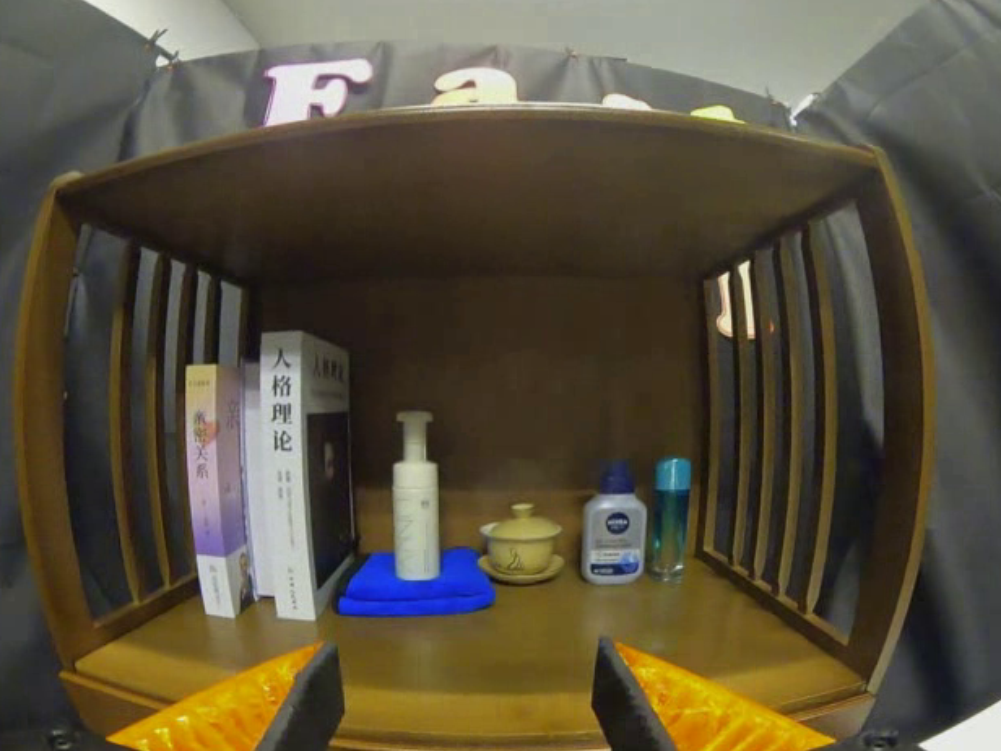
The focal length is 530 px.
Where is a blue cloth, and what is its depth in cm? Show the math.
Pixel: (379, 595)
Endpoints: (347, 586), (488, 579)
Apparent size = √((488 - 347)² + (586 - 579)²) = 141 px
True size ≈ 12.0 cm
Depth = focal length × true size / apparent size = 530 × 12.0 / 141 = 45.1 cm
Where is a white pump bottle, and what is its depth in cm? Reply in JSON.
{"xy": [415, 478], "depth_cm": 48.1}
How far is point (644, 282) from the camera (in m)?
0.565
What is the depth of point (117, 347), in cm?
34.0
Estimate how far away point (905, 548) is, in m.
0.226
